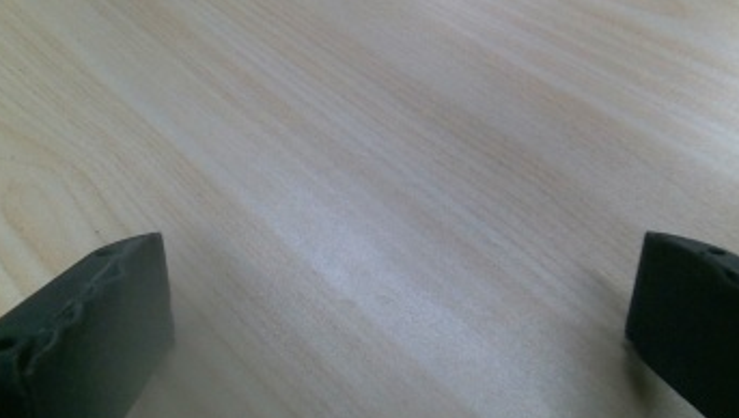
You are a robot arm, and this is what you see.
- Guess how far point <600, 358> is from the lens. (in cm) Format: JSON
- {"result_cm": 9.6}
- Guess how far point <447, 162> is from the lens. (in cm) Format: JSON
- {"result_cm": 11.8}
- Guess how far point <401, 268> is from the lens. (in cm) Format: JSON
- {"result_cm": 10.4}
